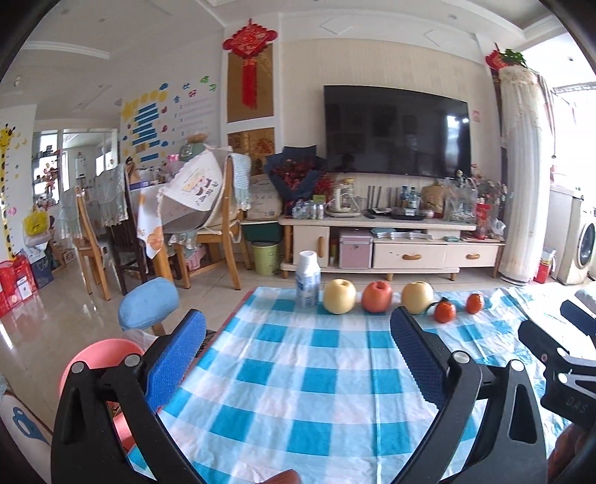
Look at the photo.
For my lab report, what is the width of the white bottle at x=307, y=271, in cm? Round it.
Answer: approximately 6cm
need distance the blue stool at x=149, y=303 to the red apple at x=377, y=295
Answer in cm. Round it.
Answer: approximately 66cm
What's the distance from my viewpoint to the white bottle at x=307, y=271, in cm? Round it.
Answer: approximately 52cm
